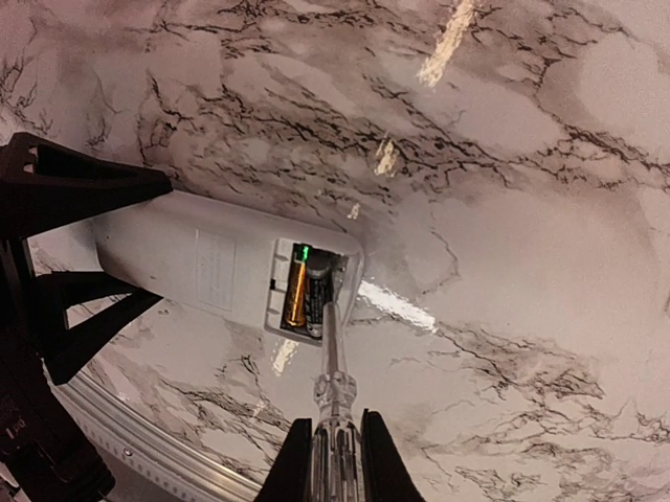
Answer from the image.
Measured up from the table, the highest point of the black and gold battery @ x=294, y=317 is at 1.6 centimeters.
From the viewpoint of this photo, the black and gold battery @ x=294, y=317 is 15.6 centimeters away.
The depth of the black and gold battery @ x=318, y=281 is 14.5 centimeters.
